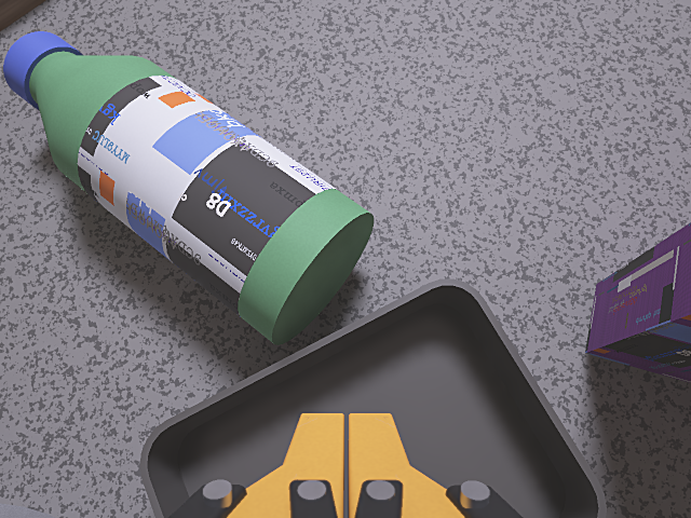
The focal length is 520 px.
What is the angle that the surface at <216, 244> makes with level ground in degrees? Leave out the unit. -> 35
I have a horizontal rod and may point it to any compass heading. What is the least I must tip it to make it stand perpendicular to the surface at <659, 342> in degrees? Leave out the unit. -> 0
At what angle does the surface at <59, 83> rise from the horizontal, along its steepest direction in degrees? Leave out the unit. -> 29
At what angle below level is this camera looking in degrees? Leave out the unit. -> 71
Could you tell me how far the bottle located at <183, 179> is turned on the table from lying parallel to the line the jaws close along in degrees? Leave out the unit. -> 38
